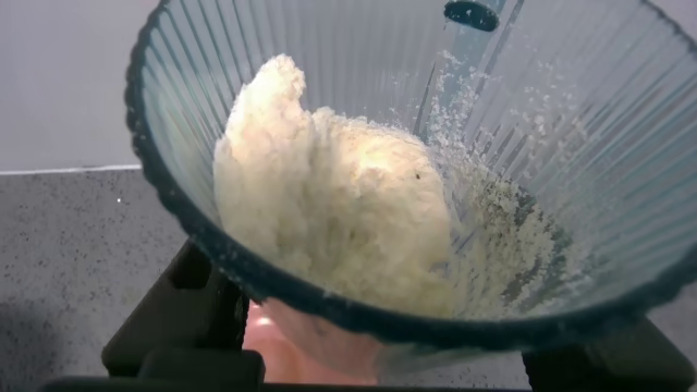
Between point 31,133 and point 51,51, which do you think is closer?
point 51,51

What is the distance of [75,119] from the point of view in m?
0.299

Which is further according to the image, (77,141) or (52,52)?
(77,141)

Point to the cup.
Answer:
[566,164]

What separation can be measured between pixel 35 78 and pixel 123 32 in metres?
0.084

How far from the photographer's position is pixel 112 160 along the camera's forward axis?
1.119ft

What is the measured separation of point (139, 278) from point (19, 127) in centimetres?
16.6

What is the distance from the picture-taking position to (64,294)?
0.896ft

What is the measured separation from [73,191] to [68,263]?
0.262 ft

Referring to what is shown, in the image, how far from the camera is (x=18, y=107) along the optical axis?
0.283 metres

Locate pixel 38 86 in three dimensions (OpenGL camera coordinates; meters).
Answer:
(-0.240, 0.089, -0.274)

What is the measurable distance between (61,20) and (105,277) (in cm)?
19.2

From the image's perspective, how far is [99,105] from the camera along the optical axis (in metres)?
0.293

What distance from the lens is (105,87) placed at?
0.282m

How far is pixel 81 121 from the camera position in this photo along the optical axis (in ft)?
0.992

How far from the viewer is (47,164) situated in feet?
1.089

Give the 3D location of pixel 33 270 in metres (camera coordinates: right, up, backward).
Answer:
(-0.252, -0.057, -0.282)
